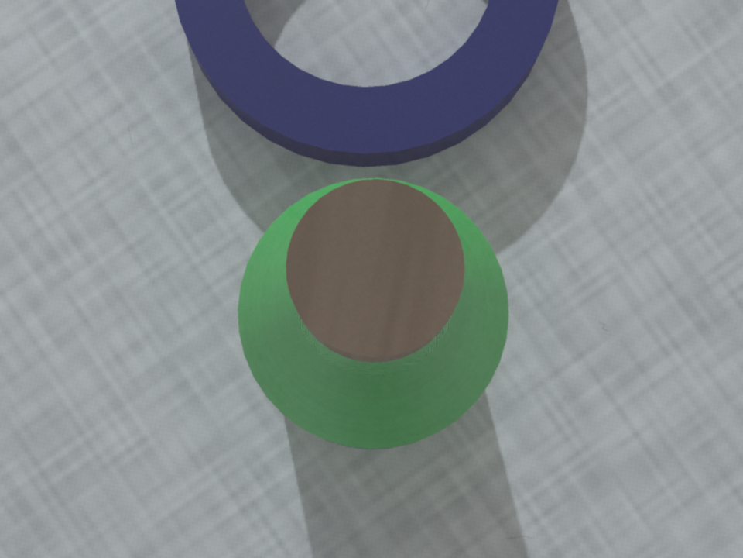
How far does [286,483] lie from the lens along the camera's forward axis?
51.4cm

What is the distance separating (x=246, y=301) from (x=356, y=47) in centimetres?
17.2

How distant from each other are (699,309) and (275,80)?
145 millimetres

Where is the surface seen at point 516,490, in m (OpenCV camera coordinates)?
(0.043, 0.063, 0.514)

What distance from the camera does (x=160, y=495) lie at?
1.686 ft

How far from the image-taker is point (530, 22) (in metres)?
0.504

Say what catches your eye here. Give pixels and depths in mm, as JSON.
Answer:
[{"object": "bottle", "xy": [373, 313], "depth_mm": 288}]

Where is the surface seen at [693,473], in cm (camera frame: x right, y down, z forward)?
(9.6, 5.8, 51.5)

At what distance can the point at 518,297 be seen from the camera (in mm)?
520

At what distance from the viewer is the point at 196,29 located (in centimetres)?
50.4

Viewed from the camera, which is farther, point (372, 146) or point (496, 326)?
point (372, 146)

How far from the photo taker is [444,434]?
0.516 m

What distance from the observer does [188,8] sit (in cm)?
50.4

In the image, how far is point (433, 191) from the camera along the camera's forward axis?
52.3 cm

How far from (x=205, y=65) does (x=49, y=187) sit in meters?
0.064

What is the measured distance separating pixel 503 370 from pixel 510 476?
0.031 metres

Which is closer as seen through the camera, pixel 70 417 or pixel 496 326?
pixel 496 326
